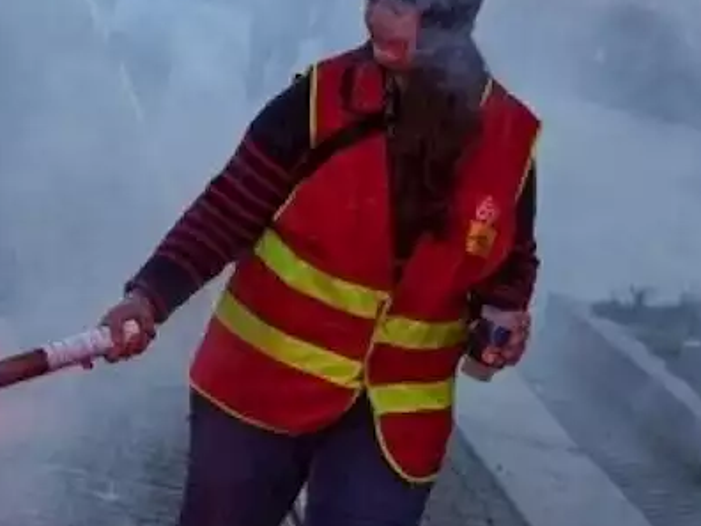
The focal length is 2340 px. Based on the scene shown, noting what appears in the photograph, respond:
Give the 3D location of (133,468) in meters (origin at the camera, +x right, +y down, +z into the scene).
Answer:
(-0.70, 0.66, 7.64)

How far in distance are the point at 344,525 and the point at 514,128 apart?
2.73 feet

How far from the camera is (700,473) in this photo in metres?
9.38

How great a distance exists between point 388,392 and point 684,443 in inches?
206

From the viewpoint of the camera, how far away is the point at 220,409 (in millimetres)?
4649

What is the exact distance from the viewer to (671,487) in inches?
362

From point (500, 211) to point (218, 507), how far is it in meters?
0.81

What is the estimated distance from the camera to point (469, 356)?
4.63 metres

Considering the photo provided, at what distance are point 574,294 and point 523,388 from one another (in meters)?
3.08

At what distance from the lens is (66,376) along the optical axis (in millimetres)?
8862

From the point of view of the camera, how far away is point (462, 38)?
4579 millimetres

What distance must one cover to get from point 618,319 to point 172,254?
291 inches

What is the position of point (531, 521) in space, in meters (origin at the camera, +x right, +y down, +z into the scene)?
(0.63, 0.89, 8.09)

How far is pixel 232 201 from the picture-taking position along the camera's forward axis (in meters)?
4.65

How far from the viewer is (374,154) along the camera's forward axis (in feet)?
14.7

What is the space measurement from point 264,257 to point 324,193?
0.70 ft

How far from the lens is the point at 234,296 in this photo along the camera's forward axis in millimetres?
4690

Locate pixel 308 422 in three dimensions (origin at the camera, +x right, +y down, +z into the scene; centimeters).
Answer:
(-8, 31, 455)
